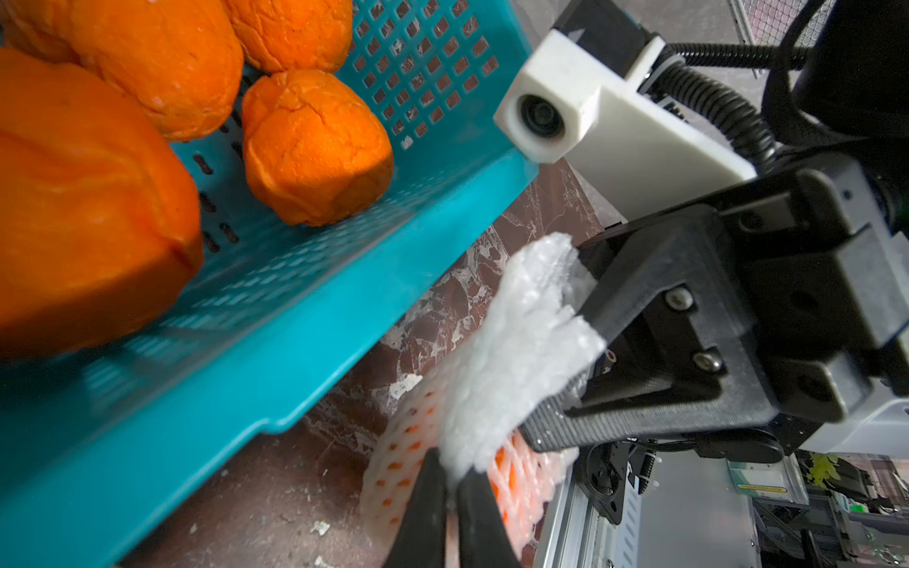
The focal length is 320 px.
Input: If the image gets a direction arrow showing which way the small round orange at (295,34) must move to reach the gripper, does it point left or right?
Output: right
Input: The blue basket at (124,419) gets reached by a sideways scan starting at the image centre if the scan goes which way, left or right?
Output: left
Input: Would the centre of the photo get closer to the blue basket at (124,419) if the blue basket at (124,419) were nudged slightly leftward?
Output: no
